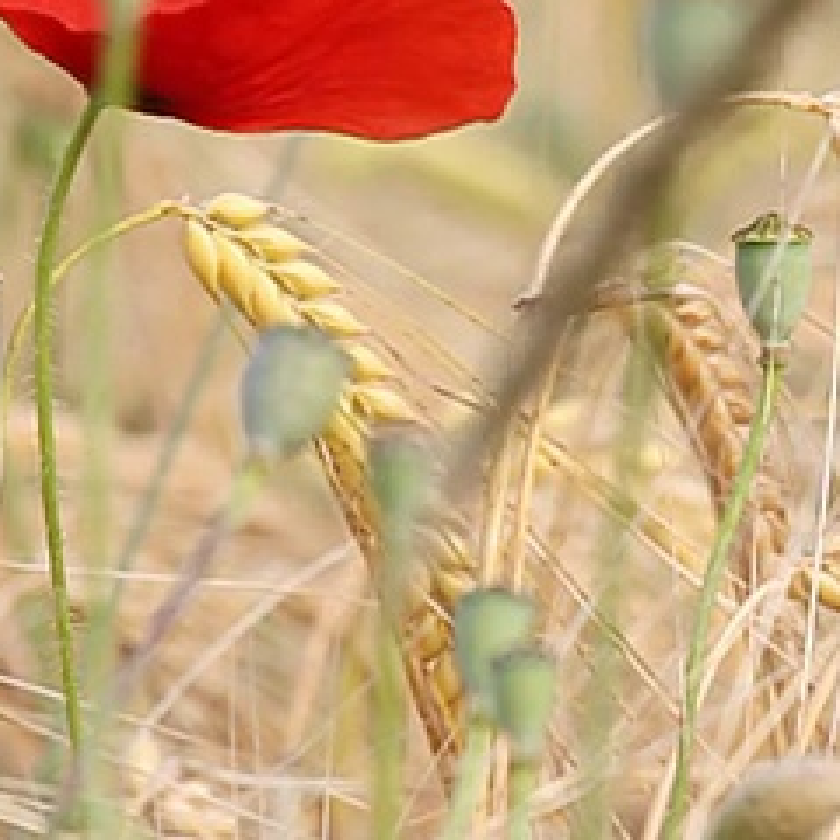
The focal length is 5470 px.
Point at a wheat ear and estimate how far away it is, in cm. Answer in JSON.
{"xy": [369, 404], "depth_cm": 68.9}
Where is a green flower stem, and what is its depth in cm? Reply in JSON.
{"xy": [50, 418], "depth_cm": 63.7}
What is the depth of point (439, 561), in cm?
68.7
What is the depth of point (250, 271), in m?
0.689
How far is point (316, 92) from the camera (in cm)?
65.8
